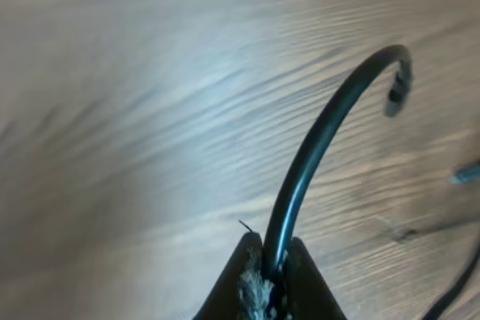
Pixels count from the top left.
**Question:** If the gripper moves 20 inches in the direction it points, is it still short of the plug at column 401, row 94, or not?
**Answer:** nope

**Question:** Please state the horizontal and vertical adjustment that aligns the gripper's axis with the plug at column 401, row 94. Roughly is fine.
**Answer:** You'd move 5 inches to the right and 4 inches down.

